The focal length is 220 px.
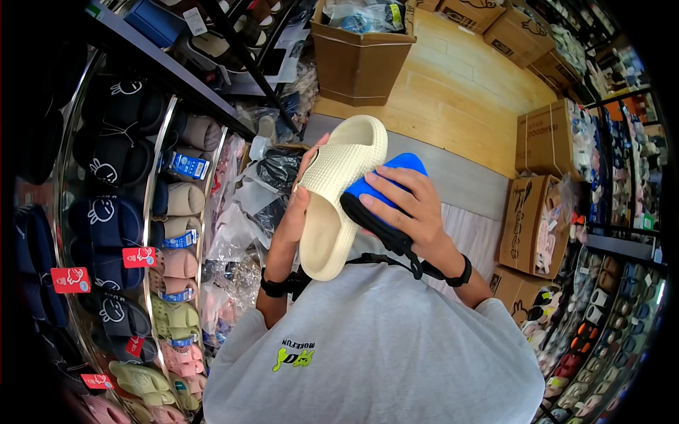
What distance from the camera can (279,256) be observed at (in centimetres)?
34.9

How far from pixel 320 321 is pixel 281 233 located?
14.7cm

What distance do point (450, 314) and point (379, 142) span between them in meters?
0.29

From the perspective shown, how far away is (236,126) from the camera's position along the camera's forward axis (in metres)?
0.60

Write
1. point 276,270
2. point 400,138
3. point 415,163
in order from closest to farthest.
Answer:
point 415,163 → point 276,270 → point 400,138

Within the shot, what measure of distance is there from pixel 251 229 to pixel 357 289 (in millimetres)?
483

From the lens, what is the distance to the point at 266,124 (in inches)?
38.39

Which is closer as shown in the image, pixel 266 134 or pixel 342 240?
pixel 342 240

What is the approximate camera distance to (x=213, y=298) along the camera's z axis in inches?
27.83

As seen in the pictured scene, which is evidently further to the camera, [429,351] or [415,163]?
[415,163]

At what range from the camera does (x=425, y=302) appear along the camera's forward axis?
0.34 m

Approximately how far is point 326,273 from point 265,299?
177 mm

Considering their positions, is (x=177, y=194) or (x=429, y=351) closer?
(x=429, y=351)

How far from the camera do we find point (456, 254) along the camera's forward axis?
334 millimetres

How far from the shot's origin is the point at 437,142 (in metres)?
1.56

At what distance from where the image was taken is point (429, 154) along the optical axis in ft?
5.12

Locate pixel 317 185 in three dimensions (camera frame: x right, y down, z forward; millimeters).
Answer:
(-34, -33, 250)

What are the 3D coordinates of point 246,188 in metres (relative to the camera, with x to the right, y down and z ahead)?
(-0.321, -0.080, 0.645)

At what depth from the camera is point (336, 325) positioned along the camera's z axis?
261mm

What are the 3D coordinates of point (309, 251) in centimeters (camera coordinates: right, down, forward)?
(-5.5, 5.8, 32.4)

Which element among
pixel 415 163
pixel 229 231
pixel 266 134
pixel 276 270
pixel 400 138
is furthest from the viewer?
pixel 400 138

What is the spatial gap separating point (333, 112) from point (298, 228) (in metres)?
1.41

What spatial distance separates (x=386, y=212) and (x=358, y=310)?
0.15 metres
